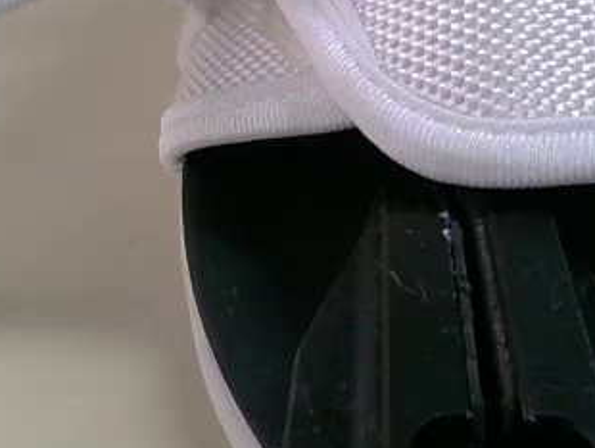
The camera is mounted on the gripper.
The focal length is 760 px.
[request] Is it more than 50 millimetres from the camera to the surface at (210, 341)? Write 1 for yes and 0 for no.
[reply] 1
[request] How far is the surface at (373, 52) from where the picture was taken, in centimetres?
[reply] That's 8 centimetres.
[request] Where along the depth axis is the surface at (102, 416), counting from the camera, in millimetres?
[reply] 121 millimetres from the camera.
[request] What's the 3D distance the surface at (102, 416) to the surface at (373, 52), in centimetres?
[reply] I get 7 centimetres.
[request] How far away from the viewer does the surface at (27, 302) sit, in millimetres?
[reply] About 135 millimetres from the camera.
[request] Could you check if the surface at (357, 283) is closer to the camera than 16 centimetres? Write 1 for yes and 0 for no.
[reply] 1
